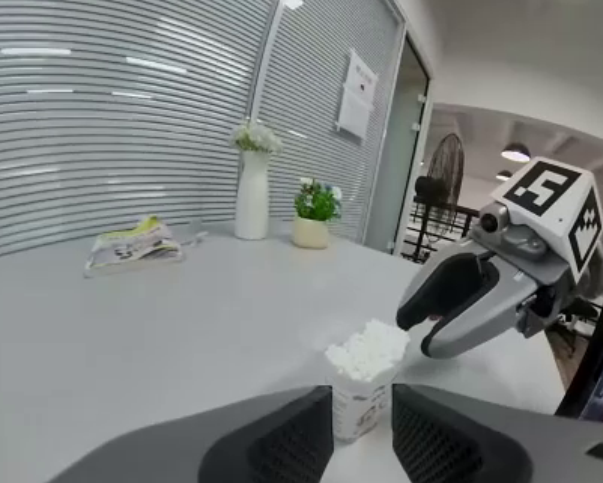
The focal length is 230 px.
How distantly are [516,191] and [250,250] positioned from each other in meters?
0.537

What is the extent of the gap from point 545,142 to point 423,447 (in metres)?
4.074

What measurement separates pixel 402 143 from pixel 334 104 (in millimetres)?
1498

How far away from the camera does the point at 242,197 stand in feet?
2.128

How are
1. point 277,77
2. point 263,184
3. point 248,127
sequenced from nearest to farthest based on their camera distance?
point 248,127 < point 263,184 < point 277,77

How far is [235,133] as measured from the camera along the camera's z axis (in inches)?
23.47

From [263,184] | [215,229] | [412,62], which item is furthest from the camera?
[412,62]

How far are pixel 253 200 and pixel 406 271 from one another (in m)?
0.457

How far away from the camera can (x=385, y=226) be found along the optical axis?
258.0cm

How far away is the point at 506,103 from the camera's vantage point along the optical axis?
1.647 meters

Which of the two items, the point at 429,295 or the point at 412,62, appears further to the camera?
the point at 412,62

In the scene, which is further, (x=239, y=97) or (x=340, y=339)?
(x=239, y=97)

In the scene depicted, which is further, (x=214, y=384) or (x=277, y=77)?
(x=277, y=77)

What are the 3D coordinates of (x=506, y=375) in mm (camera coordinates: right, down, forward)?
(246, 167, 175)

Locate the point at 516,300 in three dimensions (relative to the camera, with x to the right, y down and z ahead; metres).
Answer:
(0.146, 0.038, 0.106)

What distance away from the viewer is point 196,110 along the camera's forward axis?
75.2 cm

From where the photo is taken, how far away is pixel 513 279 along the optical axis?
4.69 inches

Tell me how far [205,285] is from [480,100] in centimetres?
304.8

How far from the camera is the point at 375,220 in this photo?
255.2 cm

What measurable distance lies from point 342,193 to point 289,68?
0.819m

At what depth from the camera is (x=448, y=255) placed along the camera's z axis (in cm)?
19.0

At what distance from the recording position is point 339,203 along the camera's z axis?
24.34 inches

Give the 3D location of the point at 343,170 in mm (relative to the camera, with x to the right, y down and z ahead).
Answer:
(262, -471, 1462)
